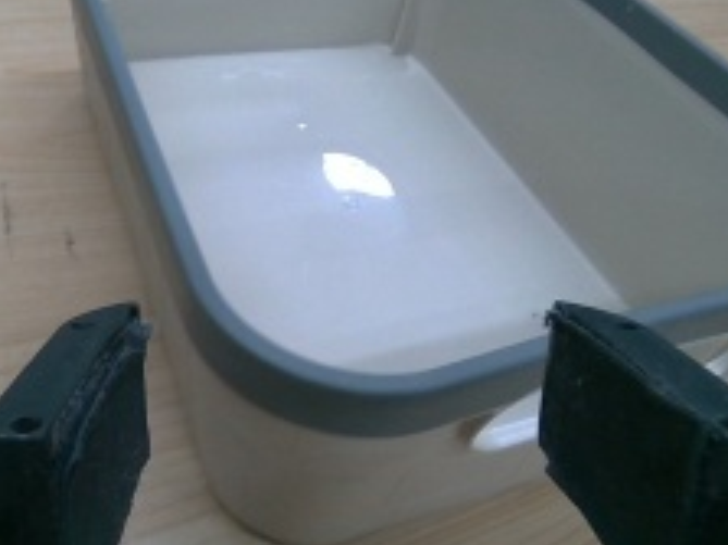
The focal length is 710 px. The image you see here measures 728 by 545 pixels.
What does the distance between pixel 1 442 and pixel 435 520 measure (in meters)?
0.16

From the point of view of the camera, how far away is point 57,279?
0.776 ft

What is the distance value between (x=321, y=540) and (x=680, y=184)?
6.88 inches

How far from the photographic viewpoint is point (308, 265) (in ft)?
0.88

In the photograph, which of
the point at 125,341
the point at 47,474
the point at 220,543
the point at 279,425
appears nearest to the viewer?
the point at 47,474

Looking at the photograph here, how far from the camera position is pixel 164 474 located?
0.20 meters

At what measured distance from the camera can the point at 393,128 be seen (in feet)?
1.12

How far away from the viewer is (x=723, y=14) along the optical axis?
529 millimetres

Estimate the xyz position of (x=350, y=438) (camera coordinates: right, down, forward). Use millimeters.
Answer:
(-3, 32, 136)

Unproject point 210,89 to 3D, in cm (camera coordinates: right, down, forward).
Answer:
(-7.3, -8.6, 33.2)

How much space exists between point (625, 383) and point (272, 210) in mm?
213

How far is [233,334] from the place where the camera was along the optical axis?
12.4 cm

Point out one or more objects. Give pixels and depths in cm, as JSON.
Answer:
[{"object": "tub", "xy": [494, 168], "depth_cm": 33.6}]

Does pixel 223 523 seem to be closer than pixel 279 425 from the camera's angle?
No

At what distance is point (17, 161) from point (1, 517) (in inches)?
9.55

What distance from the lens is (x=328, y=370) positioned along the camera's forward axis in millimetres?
124

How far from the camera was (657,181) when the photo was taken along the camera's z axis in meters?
0.27

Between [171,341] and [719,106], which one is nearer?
[171,341]
